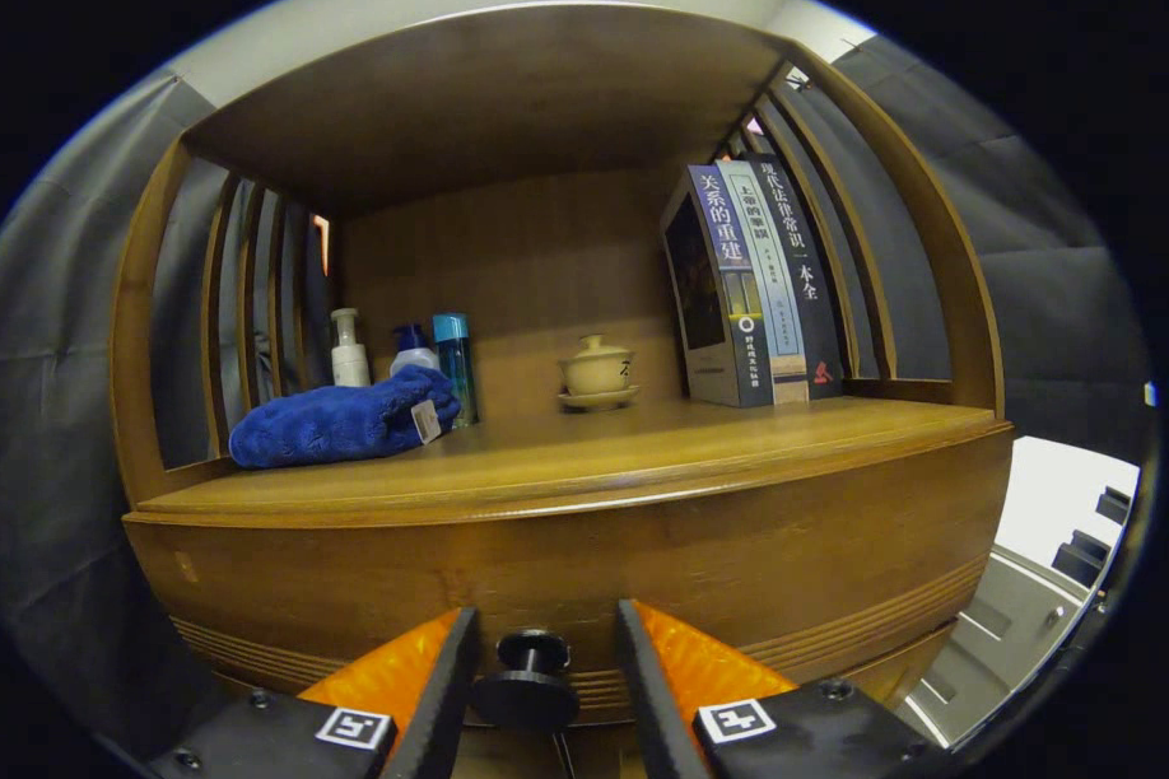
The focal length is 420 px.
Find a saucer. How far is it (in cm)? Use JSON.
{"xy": [591, 401], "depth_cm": 42.5}
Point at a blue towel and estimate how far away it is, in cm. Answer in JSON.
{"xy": [330, 424], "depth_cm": 27.1}
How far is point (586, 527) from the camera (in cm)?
14.0
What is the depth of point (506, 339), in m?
0.508
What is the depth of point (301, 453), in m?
0.273
